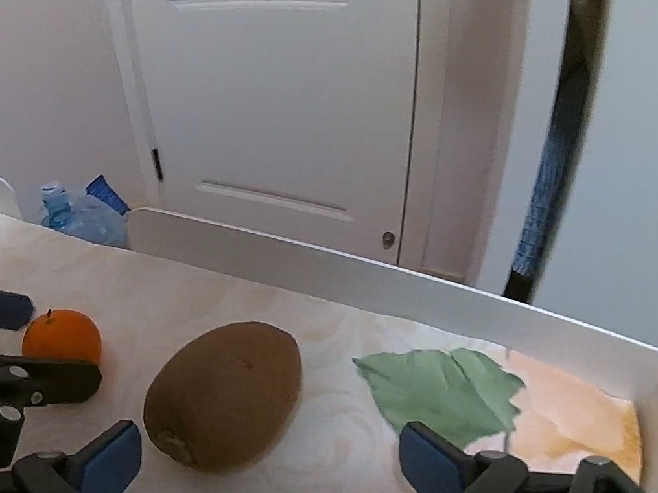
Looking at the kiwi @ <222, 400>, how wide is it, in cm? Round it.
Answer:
5cm.
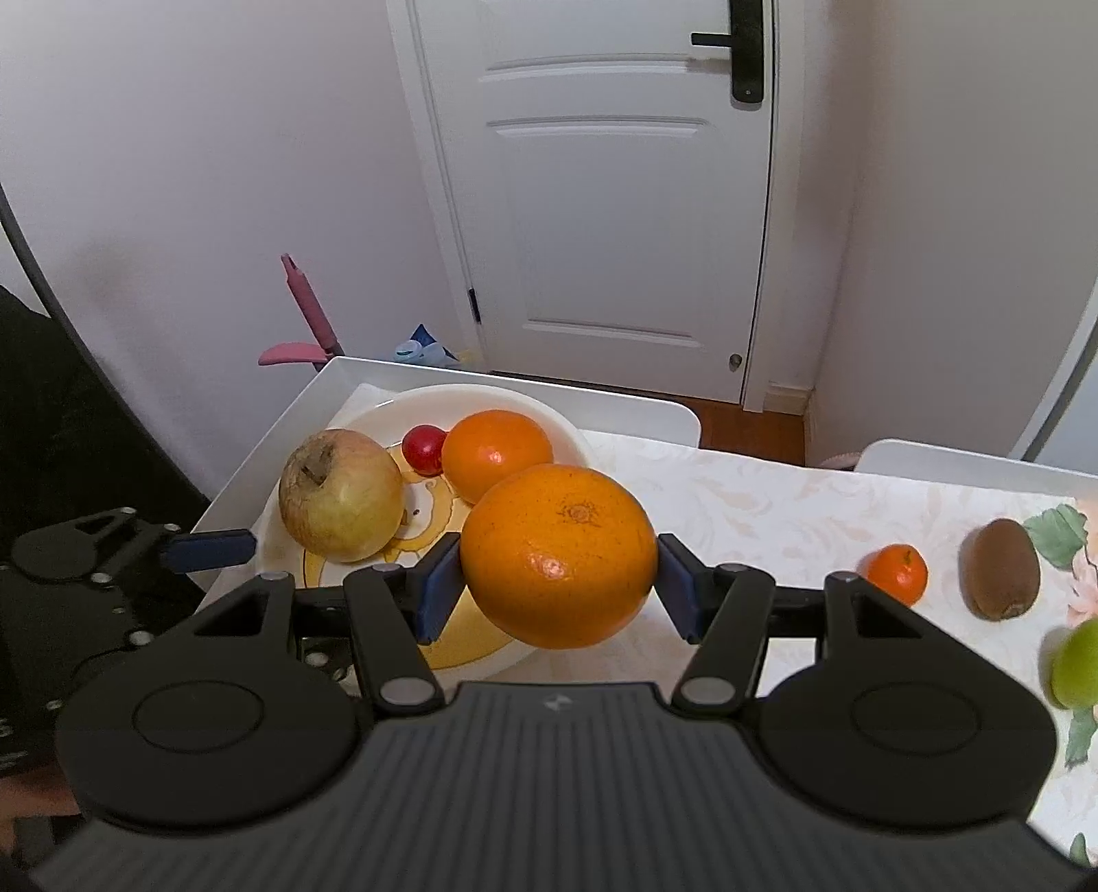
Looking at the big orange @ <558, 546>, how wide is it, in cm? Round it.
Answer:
5cm.
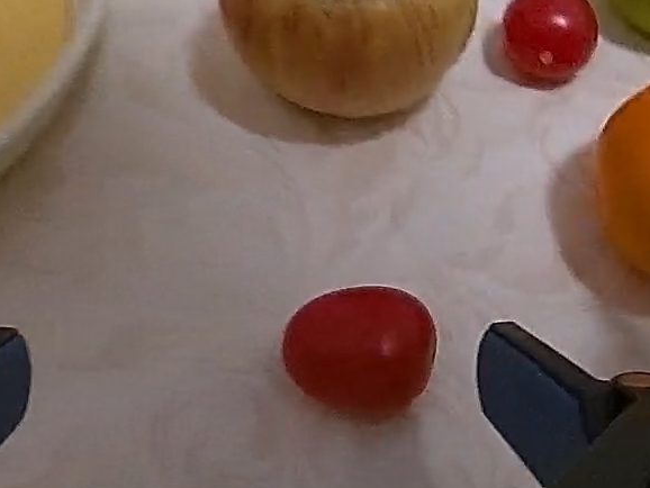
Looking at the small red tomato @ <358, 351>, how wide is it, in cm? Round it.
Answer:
3cm.
